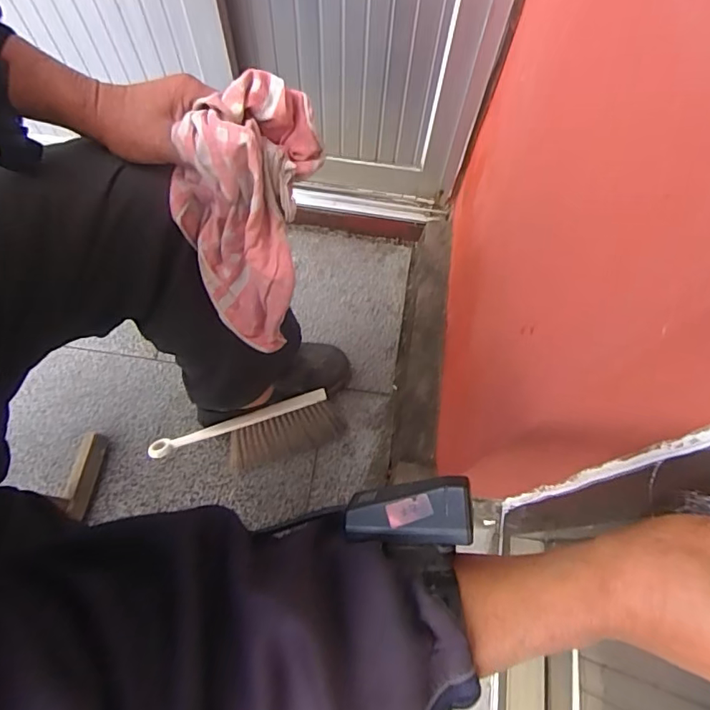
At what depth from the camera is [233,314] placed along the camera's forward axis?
0.506 m

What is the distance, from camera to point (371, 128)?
2.707ft

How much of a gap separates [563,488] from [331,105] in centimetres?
66.5

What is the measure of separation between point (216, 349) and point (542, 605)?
1.564ft

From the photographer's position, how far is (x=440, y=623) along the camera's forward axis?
236 millimetres

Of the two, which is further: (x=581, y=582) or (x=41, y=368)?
(x=41, y=368)

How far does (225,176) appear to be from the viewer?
389 millimetres

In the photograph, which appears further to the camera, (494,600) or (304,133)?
(304,133)

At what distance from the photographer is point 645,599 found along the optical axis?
0.238 meters

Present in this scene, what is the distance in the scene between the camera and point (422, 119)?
2.602 feet

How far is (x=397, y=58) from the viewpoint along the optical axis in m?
0.728

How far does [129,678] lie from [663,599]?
0.243m

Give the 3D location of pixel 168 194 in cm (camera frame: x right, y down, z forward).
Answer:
(-16.3, -14.1, 44.2)

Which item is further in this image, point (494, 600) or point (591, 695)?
point (591, 695)

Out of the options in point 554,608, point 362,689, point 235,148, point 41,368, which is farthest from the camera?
point 41,368

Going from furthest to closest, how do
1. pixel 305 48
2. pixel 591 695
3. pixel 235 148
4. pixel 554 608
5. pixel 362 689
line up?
pixel 305 48 → pixel 591 695 → pixel 235 148 → pixel 554 608 → pixel 362 689

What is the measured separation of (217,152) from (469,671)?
0.363 m

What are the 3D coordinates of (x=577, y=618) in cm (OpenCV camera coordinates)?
(10.8, 12.7, 24.8)

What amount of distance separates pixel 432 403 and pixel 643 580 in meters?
0.536

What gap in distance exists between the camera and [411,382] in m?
0.801

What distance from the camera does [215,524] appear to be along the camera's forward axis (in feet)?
0.896

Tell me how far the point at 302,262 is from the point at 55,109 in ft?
1.856

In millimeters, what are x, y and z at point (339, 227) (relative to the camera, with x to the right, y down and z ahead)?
(-30, -246, 972)
